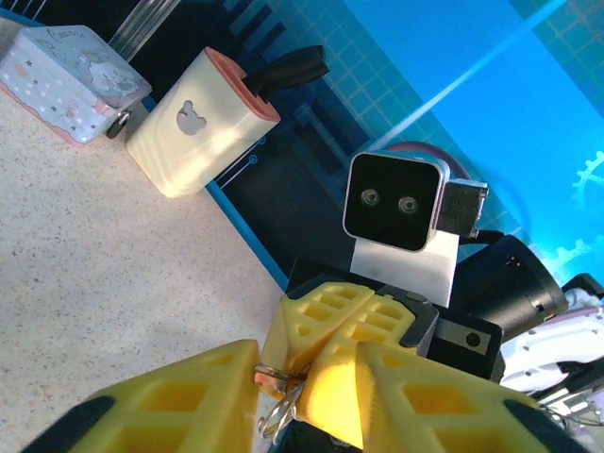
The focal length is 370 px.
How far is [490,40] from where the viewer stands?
60.1cm

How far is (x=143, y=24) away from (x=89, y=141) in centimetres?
38.7

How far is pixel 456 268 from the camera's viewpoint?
23.9 cm

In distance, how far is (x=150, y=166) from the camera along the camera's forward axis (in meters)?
0.570

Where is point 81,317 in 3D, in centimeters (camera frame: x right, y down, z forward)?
(-21.0, 8.7, 34.7)

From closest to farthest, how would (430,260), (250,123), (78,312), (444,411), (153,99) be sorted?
(444,411)
(430,260)
(78,312)
(250,123)
(153,99)

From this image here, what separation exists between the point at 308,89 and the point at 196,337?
486 millimetres

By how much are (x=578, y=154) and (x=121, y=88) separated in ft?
2.360

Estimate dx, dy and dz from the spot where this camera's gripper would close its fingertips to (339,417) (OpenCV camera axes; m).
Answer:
(0.009, 0.018, 0.007)

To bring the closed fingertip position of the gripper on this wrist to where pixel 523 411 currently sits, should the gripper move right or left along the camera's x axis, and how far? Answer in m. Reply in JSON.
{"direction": "right", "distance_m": 0.035}

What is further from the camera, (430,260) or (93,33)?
(93,33)

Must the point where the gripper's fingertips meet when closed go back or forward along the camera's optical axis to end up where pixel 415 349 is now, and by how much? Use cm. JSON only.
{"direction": "forward", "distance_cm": 2.2}

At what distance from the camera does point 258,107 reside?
21.37 inches

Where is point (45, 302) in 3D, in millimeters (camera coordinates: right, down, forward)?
(-232, 69, 329)

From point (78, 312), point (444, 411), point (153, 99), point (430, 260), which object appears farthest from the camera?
point (153, 99)

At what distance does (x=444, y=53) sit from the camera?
623 mm

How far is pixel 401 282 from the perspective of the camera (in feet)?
0.593

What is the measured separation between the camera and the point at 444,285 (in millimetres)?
173

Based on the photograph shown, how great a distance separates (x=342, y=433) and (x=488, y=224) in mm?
638

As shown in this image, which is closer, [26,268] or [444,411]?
[444,411]

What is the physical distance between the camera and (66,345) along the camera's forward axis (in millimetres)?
320

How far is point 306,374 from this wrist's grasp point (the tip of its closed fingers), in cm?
1.2

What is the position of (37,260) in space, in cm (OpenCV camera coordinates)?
(-25.3, 3.2, 34.7)

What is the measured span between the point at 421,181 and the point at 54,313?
338 millimetres

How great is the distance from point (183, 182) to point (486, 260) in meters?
0.472

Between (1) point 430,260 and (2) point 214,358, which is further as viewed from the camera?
(1) point 430,260

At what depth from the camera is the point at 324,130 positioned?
698mm
